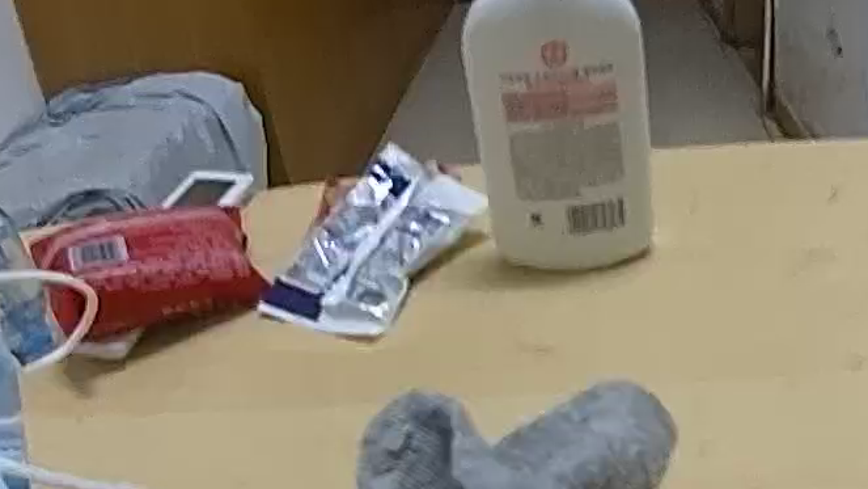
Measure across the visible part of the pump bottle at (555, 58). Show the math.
True size ≈ 8.0 cm
Endpoints: (465, 72), (642, 45)
Size in the image = √((642 − 465)² + (72 − 45)²) = 179 px
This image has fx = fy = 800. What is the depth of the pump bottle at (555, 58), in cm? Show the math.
Distance = focal length × true size / size in the image = 800 × 8.0 / 179 = 35.8 cm
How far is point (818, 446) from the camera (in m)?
0.28
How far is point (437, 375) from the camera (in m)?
0.35
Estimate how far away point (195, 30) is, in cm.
155.2
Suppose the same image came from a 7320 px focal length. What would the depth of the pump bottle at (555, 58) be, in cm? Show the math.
Distance = focal length × true size / size in the image = 7320 × 8.0 / 179 = 327.2 cm
